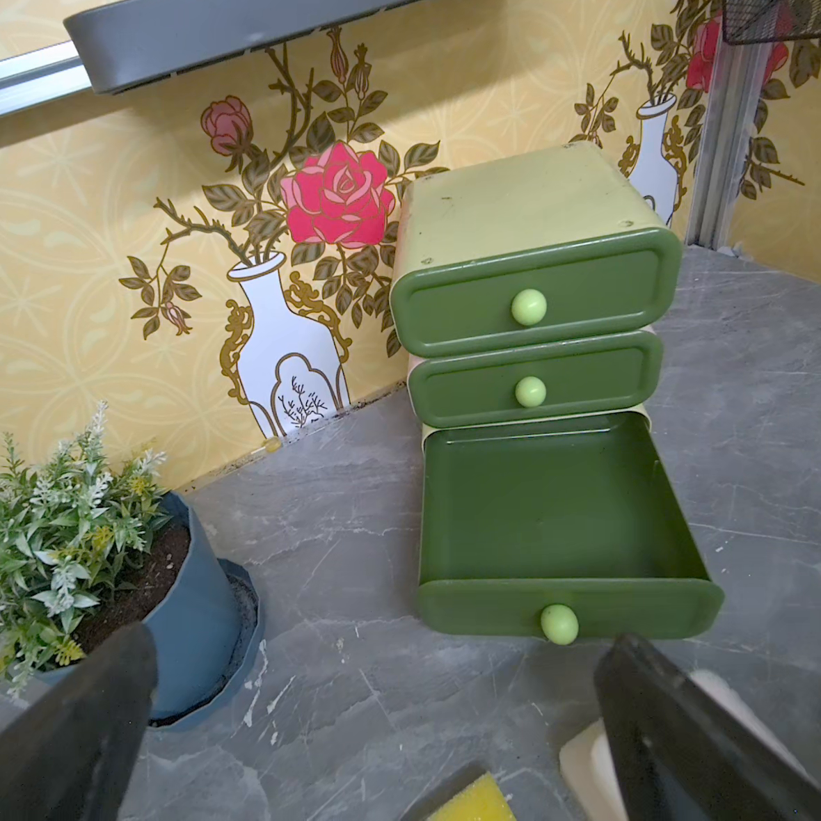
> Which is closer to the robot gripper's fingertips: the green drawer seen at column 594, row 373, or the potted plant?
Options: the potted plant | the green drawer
the potted plant
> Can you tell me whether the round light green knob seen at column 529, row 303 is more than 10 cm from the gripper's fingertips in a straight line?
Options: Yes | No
Yes
